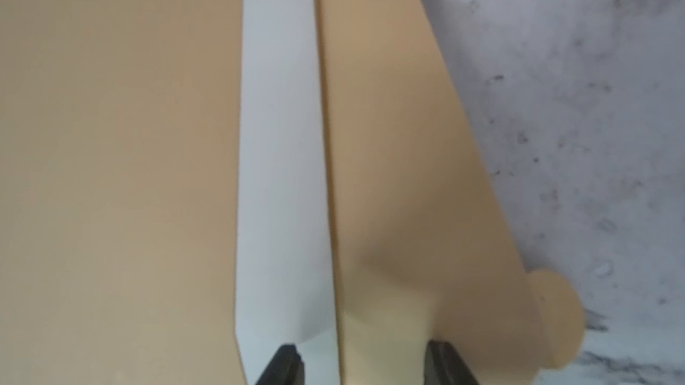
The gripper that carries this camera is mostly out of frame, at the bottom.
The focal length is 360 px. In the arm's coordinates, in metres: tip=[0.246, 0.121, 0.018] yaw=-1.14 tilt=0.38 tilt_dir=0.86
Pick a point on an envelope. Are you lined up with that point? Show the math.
Envelope: at (43, 5)
Where the gripper would land: (359, 359)
Gap right in the image: about -0.092 m
Gap up in the image: about 0.091 m
Image right, in the arm's axes = (cos(yaw), sin(yaw)) = (cos(-1.14), sin(-1.14)) = (0.418, -0.909)
Image up, in the arm's axes = (-sin(yaw), cos(yaw)) = (0.909, 0.418)
Move = gap right * image right + gap up * image up = -0.092 * (0.418, -0.909) + 0.091 * (0.909, 0.418) = (0.044, 0.122) m
Goal = tip + move = (0.246, 0.121) + (0.044, 0.122) = (0.290, 0.243) m
Distance to move = sqrt(0.044^2 + 0.122^2) = 0.130 m
Lined up (within 0.02 m)? 0.130 >= 0.02, so no
